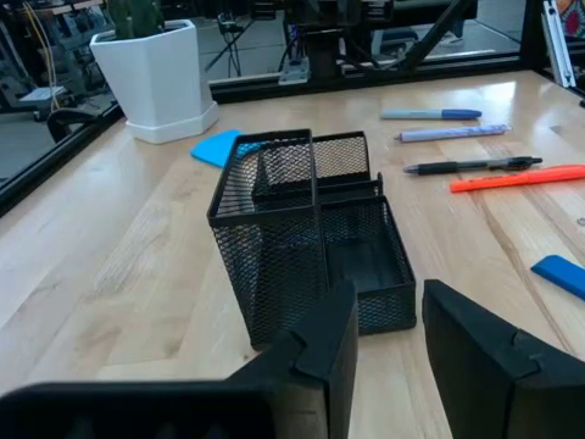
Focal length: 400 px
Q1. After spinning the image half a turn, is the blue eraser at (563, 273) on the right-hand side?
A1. no

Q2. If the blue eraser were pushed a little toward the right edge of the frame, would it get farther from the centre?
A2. yes

